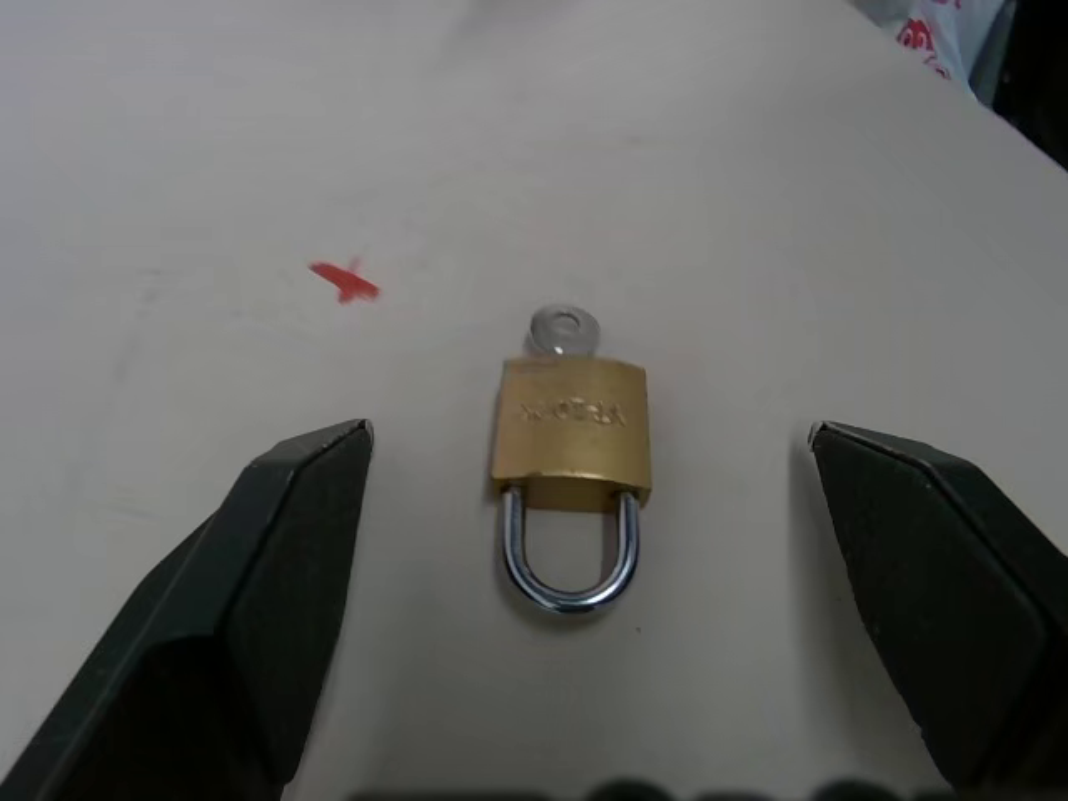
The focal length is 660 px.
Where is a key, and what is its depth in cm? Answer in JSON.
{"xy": [563, 327], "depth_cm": 11.7}
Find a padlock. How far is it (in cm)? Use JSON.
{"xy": [568, 438], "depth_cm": 9.4}
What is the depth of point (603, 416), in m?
0.097
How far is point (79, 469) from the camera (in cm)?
10.2
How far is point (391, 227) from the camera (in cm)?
13.8
